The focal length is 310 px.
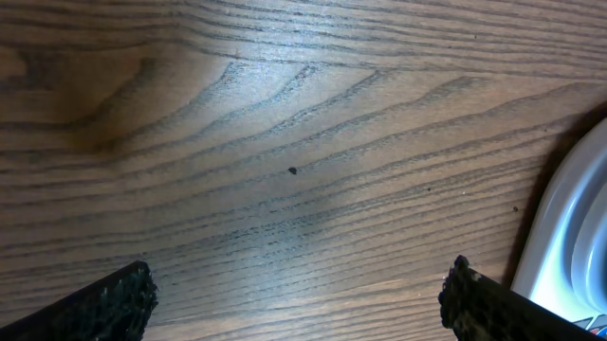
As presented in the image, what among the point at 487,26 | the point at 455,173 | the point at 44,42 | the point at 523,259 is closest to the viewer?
the point at 44,42

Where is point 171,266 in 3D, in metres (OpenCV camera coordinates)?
(-0.061, 0.043, 0.139)

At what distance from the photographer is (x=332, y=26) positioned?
0.127 meters

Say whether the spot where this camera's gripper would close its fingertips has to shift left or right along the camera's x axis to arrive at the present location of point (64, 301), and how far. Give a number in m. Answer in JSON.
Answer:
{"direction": "left", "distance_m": 0.052}

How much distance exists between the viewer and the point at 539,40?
160 millimetres

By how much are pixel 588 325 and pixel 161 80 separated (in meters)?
0.329

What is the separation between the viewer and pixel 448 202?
17.7 centimetres

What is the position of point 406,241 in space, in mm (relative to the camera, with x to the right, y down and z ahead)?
(58, 40, 177)

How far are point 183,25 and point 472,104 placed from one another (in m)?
0.142

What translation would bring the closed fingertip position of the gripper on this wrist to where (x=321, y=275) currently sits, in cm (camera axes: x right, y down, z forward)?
(1.0, 2.2, 7.1)

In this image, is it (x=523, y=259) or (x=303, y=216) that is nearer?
(x=303, y=216)

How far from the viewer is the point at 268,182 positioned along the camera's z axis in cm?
14.0

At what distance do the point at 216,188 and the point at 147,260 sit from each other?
0.045 meters

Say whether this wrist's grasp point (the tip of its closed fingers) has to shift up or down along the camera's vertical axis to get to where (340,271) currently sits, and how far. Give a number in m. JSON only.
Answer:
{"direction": "down", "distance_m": 0.021}

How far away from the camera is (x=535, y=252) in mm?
195

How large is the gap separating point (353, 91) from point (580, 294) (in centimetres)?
19.6

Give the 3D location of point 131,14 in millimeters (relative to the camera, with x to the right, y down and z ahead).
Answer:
(-60, -55, 106)

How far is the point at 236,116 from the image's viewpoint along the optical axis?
12.7cm

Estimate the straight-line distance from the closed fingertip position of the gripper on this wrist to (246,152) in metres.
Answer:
0.062

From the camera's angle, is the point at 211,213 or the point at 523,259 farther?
the point at 523,259

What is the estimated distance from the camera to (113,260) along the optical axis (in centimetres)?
13.0

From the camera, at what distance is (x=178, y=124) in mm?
121

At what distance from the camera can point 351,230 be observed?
0.534 ft

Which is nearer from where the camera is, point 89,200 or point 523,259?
point 89,200

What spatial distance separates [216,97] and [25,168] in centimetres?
7.3

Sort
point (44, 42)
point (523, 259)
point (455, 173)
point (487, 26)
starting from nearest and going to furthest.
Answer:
point (44, 42)
point (487, 26)
point (455, 173)
point (523, 259)

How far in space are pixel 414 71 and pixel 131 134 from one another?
12.6cm
